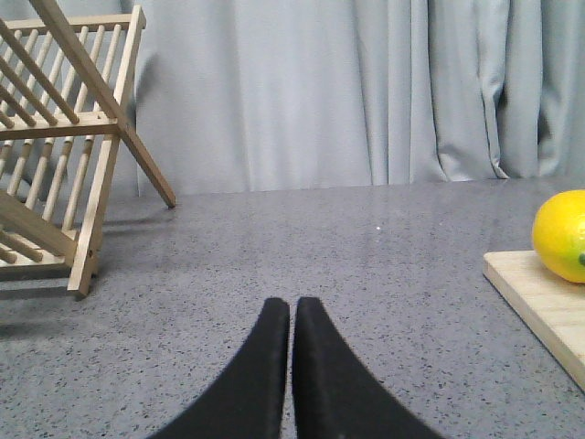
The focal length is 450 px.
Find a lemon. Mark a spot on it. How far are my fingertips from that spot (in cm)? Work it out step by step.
Where the fingertips would meet: at (291, 329), depth ≈ 11.6 cm
Lemon: at (564, 234), depth ≈ 31.2 cm
Forward = object depth - fingertip depth = 31.2 - 11.6 = 19.6 cm
Right of the fingertips ≈ 18.6 cm
Down from the fingertips ≈ -1.0 cm
Distance = sqrt(forward^2 + right^2 + down^2) = sqrt(19.6^2 + 18.6^2 + (-1.0)^2) = 27.0 cm
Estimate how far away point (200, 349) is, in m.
0.31
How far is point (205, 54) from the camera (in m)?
0.67
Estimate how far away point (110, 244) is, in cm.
53.2
